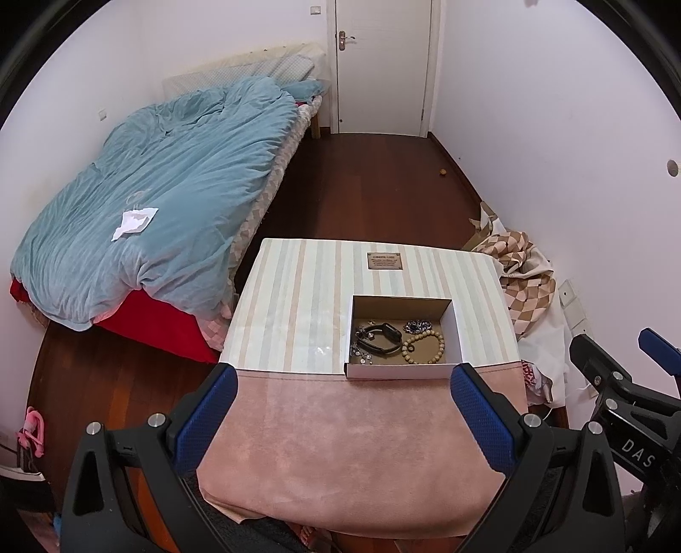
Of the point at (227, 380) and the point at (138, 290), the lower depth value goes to the point at (227, 380).
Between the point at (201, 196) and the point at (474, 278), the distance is 64.3 centimetres.
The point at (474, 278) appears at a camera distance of 53.7 centimetres.
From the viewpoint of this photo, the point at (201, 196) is 50.4 centimetres away.
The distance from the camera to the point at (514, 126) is 88.5 centimetres.
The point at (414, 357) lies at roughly 43.0 centimetres from the camera.
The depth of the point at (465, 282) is 52.8 centimetres.
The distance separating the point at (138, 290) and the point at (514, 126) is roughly 157.8 centimetres.
